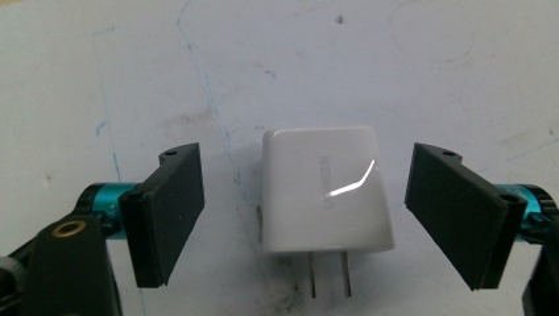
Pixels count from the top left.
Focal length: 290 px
> Where in the image can you see a white charger? If it isn't there, say 'unknown'.
(323, 191)
> depth from camera for the point at (381, 257)
Measure in cm.
12.3
